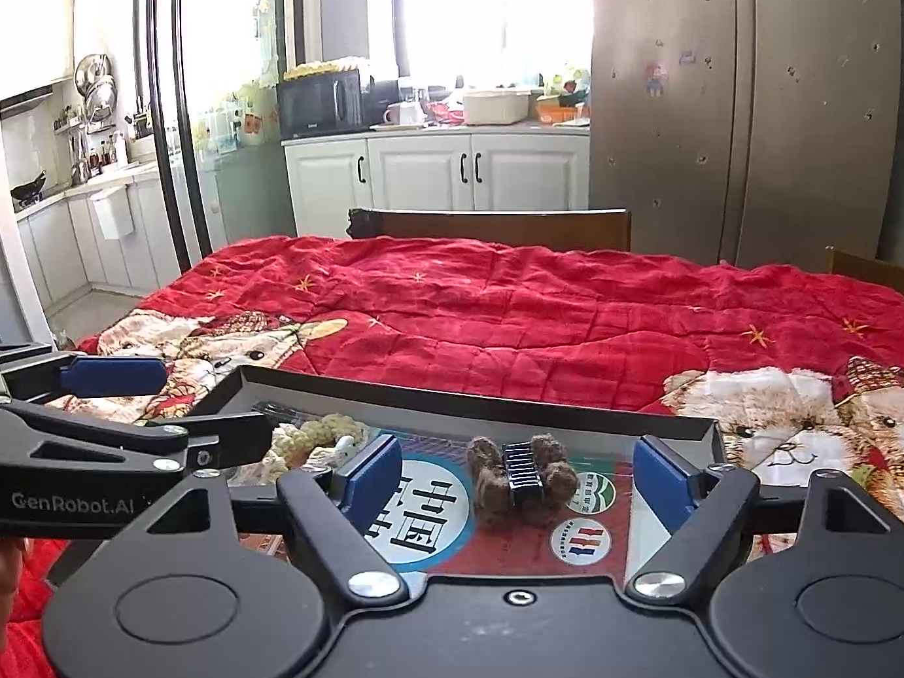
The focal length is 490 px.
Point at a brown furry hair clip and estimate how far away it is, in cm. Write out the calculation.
Pixel: (527, 480)
Edge pixels: (474, 483), (577, 478)
Size in pixels = √((577 − 474)² + (483 − 478)²) = 103 px
Real size ≈ 5.0 cm
Distance = focal length × real size ÷ size in pixels = 490 × 5.0 ÷ 103 = 23.8 cm
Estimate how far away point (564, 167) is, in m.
1.660
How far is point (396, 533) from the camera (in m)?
0.228
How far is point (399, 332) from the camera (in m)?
0.424
